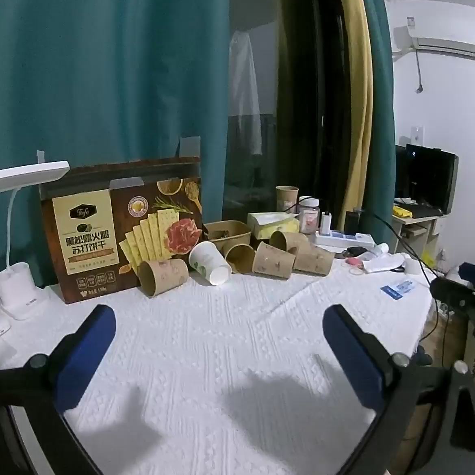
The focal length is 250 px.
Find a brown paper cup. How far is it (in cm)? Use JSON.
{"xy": [159, 275], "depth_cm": 46.4}
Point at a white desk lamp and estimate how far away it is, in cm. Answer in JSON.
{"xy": [21, 297], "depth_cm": 38.4}
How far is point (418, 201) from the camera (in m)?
1.44
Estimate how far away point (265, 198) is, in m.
1.48
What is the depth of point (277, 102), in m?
1.30
